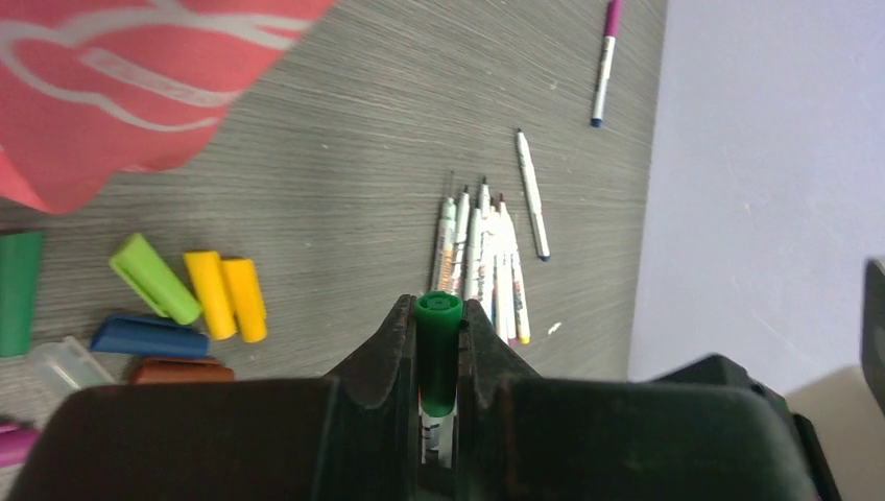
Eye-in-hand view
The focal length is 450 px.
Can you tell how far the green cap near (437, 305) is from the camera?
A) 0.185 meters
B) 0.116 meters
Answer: B)
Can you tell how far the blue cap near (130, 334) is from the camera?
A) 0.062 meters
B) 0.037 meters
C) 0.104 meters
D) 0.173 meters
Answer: D)
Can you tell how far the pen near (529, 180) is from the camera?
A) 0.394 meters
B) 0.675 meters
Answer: A)
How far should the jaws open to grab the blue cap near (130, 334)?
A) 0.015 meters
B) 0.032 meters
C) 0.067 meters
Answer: A)
